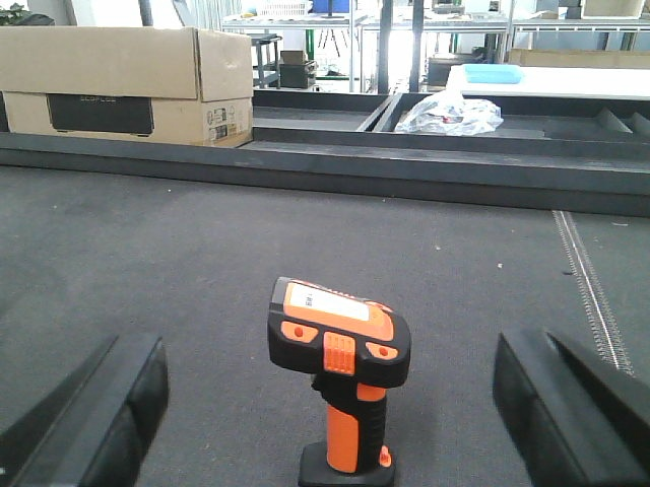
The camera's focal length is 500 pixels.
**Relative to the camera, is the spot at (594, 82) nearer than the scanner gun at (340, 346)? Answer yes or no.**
No

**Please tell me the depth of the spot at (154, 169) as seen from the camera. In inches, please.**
42.4 inches

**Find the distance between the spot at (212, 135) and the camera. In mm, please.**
1081 millimetres

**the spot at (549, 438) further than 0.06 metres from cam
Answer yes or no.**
Yes

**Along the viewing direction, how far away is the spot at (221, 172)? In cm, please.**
103.5 centimetres

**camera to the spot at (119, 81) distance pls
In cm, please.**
102.9 centimetres

